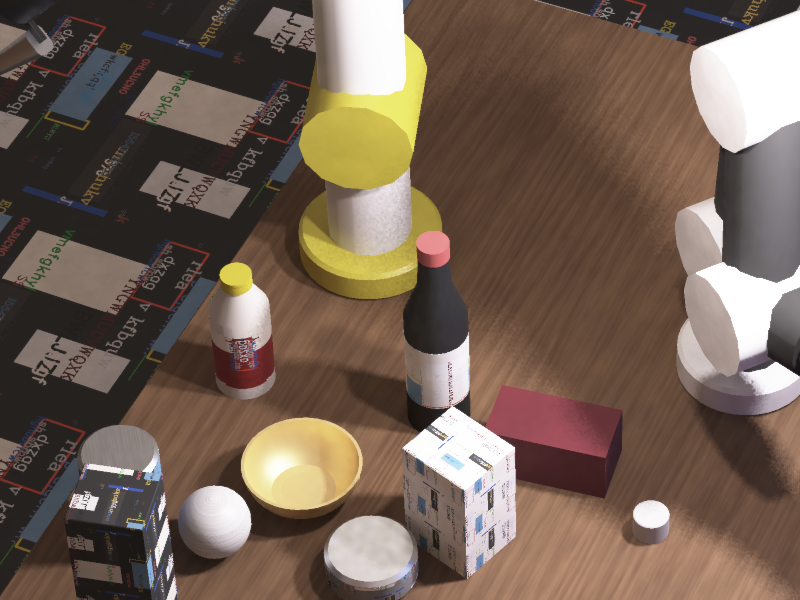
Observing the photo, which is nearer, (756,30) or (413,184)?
(756,30)

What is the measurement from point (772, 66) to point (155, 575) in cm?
69.4

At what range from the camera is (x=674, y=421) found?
10.537ft

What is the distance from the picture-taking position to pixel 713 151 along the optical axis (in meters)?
3.46

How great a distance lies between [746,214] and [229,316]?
51.4 cm

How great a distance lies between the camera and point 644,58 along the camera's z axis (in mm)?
3563

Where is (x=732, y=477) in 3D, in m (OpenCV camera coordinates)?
(0.309, 0.165, 3.161)

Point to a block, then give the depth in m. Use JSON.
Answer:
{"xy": [559, 439], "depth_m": 3.125}

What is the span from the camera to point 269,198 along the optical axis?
4.59 meters

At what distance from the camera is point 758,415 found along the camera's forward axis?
3.21 meters

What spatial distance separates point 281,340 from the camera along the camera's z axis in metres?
3.30

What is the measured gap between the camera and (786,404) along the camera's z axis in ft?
10.55

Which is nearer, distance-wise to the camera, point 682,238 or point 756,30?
point 756,30

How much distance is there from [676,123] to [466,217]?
0.832 ft

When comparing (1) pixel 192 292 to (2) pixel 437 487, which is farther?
(1) pixel 192 292

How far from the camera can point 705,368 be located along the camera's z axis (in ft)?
10.53

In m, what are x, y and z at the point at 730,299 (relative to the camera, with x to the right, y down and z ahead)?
(0.288, 0.000, 2.964)

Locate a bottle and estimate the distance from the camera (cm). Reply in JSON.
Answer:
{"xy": [435, 337], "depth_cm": 310.8}

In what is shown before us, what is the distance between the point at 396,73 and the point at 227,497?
1.414 feet
